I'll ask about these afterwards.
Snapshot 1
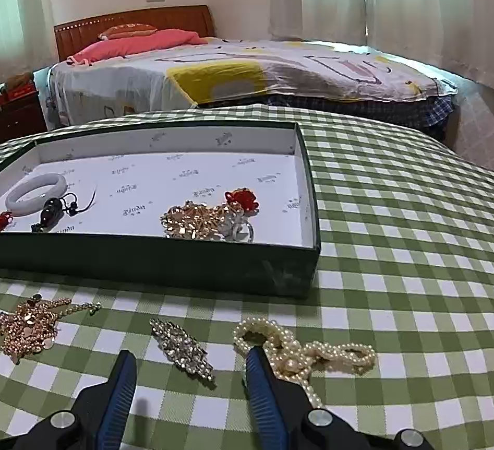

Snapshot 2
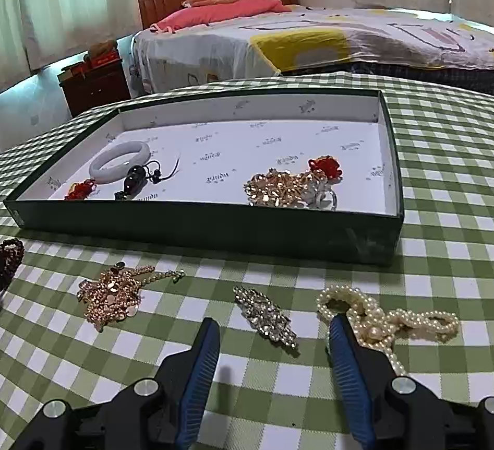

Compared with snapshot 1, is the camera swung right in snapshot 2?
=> no
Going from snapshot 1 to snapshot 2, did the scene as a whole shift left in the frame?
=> no
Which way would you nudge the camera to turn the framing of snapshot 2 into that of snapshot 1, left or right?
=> right
